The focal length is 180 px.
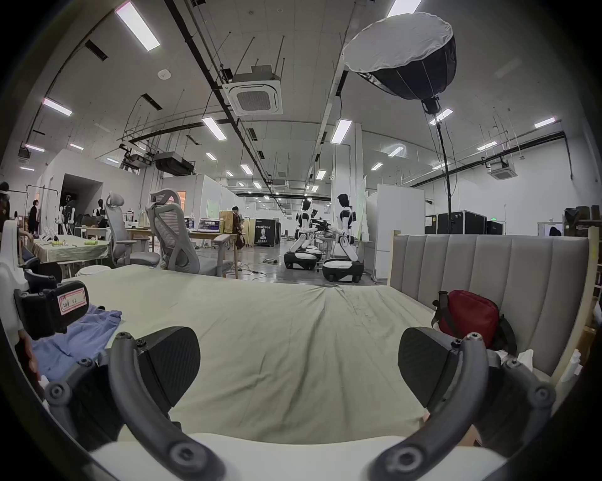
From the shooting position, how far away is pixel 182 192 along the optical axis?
6.245 metres

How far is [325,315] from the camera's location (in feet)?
2.141

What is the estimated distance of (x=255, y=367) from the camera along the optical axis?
0.338 meters

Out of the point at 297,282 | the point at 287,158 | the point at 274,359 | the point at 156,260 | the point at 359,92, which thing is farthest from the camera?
the point at 287,158

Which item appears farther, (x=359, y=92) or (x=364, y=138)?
(x=364, y=138)

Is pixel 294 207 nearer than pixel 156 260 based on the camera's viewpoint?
No

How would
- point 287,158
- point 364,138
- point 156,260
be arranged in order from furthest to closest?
point 287,158, point 364,138, point 156,260

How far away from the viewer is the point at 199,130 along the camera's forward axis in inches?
217.95

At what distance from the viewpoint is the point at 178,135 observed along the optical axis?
5.449 meters

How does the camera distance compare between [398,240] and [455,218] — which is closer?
[398,240]

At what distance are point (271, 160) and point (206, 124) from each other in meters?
4.797

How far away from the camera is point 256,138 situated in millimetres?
6748

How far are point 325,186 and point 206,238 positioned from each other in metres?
6.822

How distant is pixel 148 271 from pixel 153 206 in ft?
1.469

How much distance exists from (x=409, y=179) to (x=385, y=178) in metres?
1.323

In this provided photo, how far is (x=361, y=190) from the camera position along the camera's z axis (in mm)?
3793

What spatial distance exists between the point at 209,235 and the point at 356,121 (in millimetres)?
6402

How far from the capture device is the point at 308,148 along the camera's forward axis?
7.067 metres

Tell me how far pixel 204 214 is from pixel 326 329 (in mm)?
7370

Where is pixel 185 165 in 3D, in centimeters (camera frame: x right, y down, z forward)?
(-464.7, -302.8, 578.4)

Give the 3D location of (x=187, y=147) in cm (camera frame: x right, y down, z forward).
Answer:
(-480.7, -396.0, 591.7)

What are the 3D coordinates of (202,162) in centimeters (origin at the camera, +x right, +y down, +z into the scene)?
(-442.0, -350.0, 671.3)

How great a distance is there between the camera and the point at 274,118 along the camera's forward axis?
560.1cm
